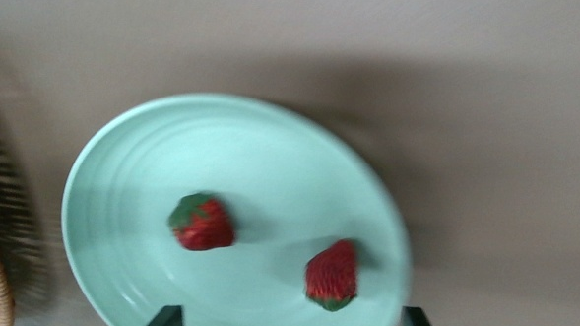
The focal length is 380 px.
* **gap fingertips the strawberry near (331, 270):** 1.7 in.
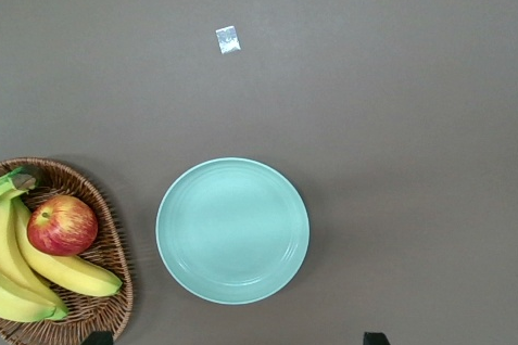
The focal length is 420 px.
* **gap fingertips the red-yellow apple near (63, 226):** 15.5 in.
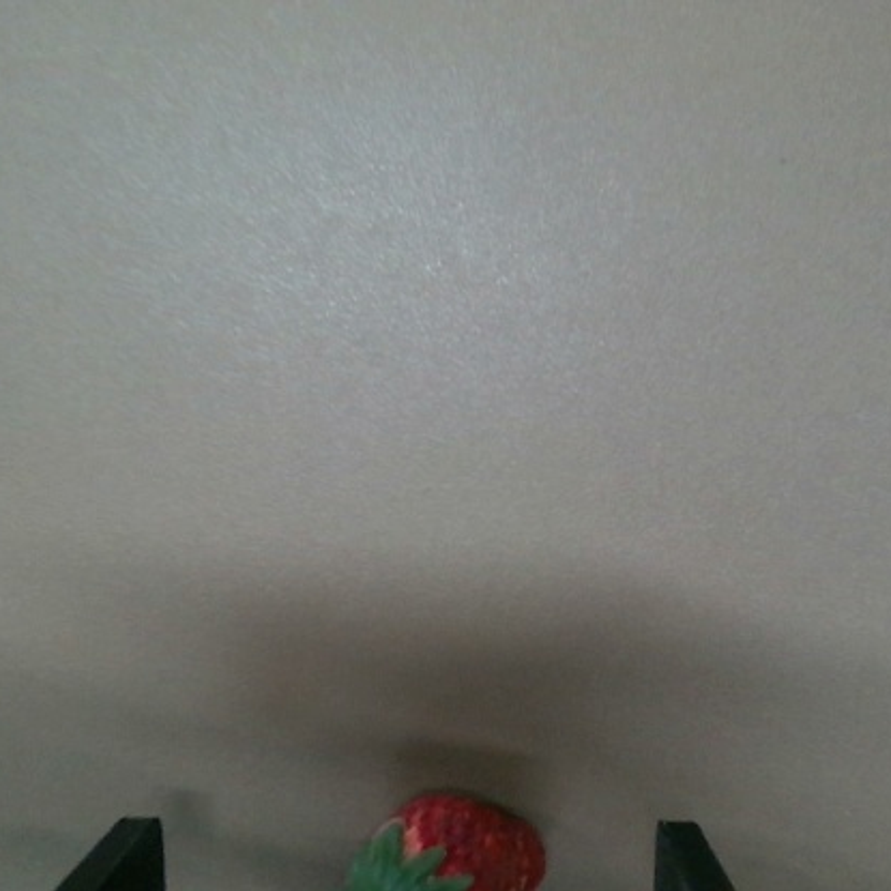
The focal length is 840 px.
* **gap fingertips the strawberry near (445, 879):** 0.7 in.
